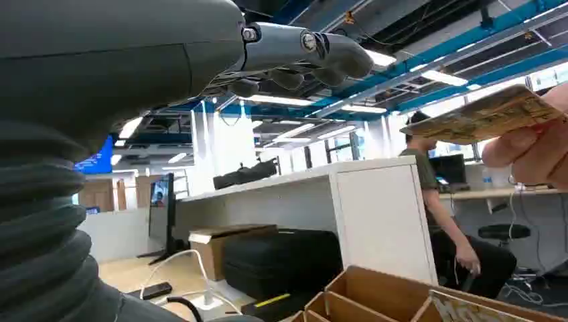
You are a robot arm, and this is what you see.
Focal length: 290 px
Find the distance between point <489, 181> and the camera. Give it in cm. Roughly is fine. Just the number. 233
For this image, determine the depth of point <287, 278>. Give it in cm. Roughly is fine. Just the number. 57
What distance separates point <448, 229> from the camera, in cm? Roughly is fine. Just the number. 126
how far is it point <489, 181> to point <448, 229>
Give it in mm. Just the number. 1434
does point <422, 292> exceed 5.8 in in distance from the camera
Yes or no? yes
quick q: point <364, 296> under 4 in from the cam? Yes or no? no
